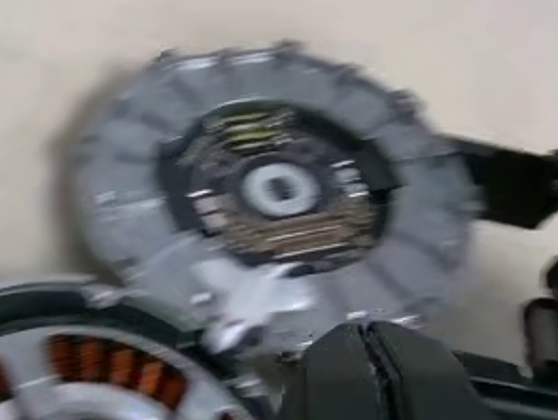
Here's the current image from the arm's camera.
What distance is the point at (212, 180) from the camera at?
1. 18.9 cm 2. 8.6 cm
1. 18.9 cm
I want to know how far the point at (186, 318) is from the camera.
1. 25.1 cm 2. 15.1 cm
2. 15.1 cm
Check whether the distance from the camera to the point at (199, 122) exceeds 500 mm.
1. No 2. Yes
1. No
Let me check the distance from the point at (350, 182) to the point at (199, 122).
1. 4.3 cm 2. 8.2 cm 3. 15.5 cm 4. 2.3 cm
1. 4.3 cm
